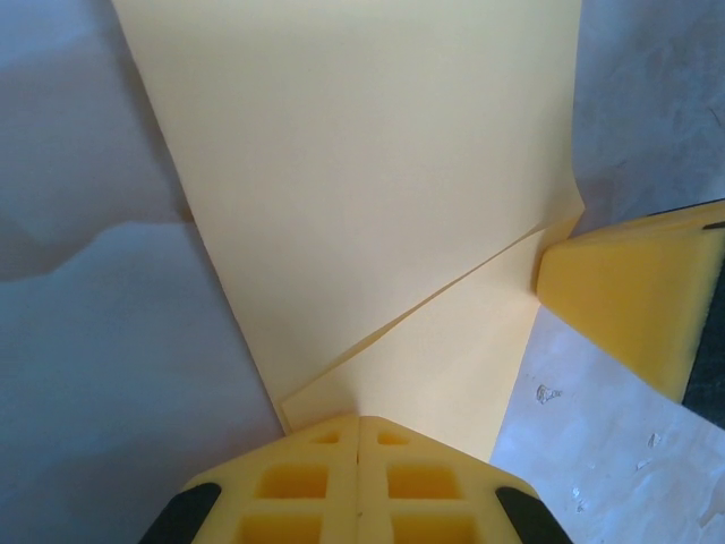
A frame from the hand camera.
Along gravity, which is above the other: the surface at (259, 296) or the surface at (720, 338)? surface at (720, 338)
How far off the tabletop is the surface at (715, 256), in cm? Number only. 4.3
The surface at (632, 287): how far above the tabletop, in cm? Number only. 3.0
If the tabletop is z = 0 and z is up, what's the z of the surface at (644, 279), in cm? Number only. 3.2
